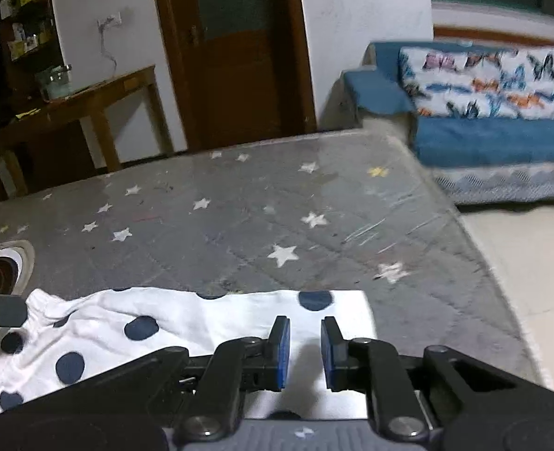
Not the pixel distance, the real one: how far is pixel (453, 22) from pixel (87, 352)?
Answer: The actual distance between pixel (453, 22) and pixel (87, 352) is close to 2.69 metres.
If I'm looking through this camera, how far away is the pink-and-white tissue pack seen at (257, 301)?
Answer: I can't tell, because I don't see any pink-and-white tissue pack.
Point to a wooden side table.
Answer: (85, 104)
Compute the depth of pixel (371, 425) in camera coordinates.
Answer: The camera is separated from pixel (371, 425) by 0.05 metres.
